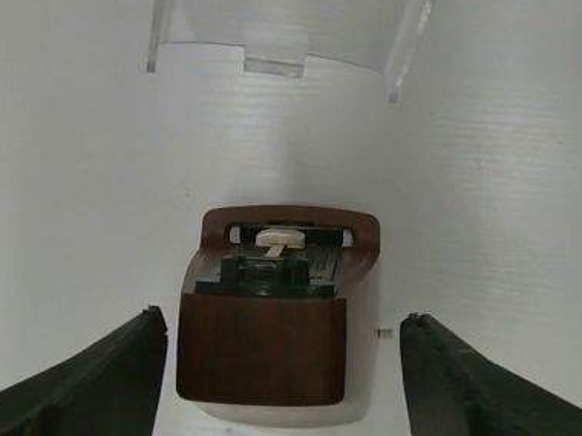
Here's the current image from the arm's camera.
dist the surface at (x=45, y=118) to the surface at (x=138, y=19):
0.077 m.
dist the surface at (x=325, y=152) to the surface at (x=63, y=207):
0.149 m.
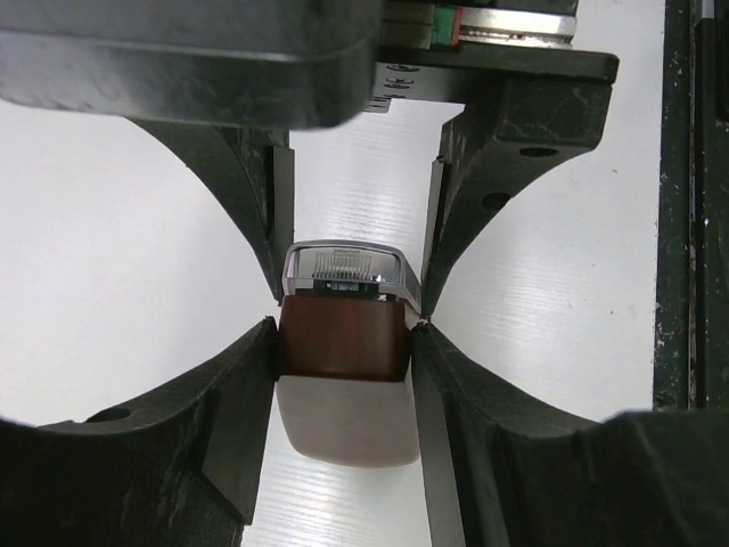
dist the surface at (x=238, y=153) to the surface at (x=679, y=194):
0.375 m.
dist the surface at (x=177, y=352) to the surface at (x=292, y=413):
0.222 m.
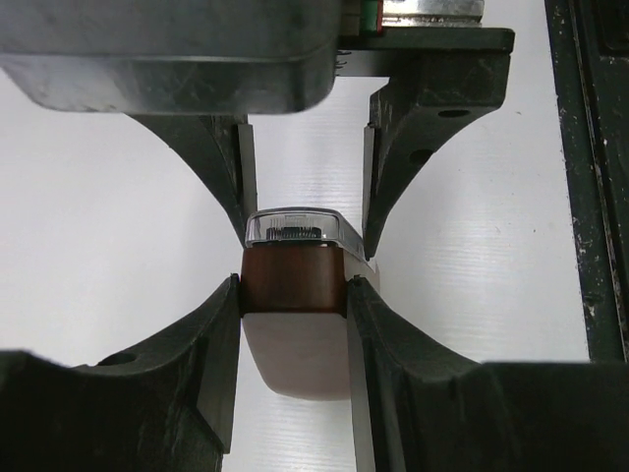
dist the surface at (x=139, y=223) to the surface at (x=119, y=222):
0.021 m.
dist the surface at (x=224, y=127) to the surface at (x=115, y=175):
0.314 m.
